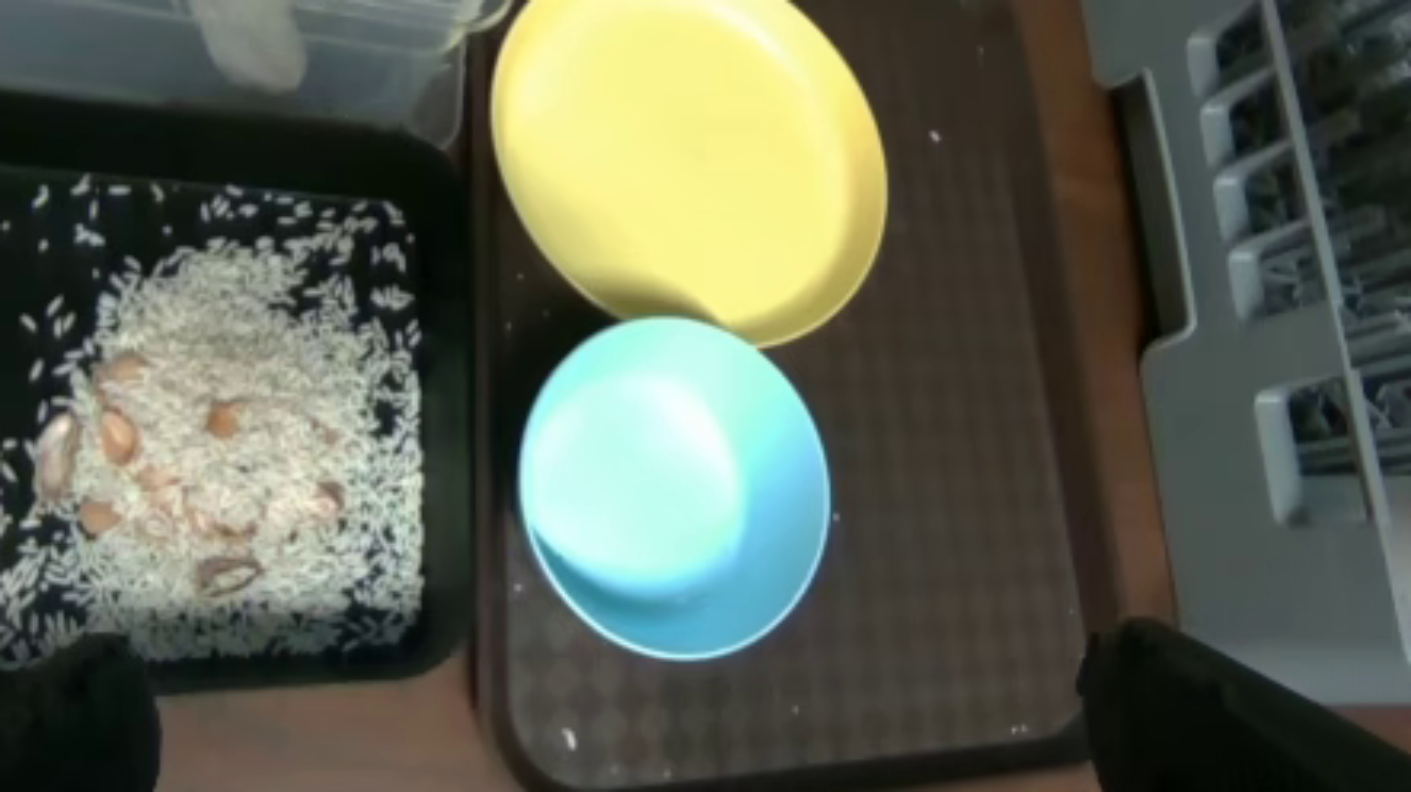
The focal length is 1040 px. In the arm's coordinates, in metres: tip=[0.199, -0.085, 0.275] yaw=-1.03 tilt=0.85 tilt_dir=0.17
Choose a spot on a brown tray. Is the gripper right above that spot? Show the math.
Brown tray: at (905, 685)
Going straight down, the gripper lands at: (276, 661)
Gap right in the image: about 0.249 m
Gap up in the image: about -0.007 m
Image right, in the arm's axes = (cos(yaw), sin(yaw)) = (cos(-1.03), sin(-1.03)) = (0.515, -0.857)
Image up, in the arm's axes = (-sin(yaw), cos(yaw)) = (0.857, 0.515)
Move = gap right * image right + gap up * image up = 0.249 * (0.515, -0.857) + (-0.007) * (0.857, 0.515) = (0.122, -0.217) m
Goal = tip + move = (0.199, -0.085) + (0.122, -0.217) = (0.321, -0.302) m
Distance to move = sqrt(0.122^2 + (-0.217)^2) = 0.249 m
Lined up (within 0.02 m)? 0.249 >= 0.02, so no
